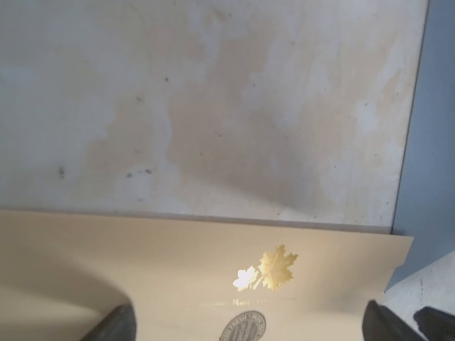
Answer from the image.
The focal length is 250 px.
Prompt: Camera view: the gold maple leaf @ 273,266 left or right of the gripper?
Response: Right, that's it.

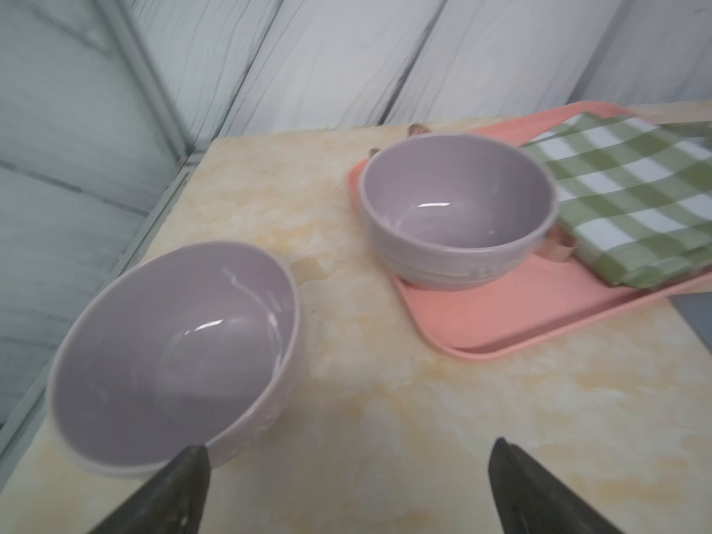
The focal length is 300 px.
Prompt: Camera view: the green check cloth @ 659,203 left or right of the gripper?
Response: Right, that's it.

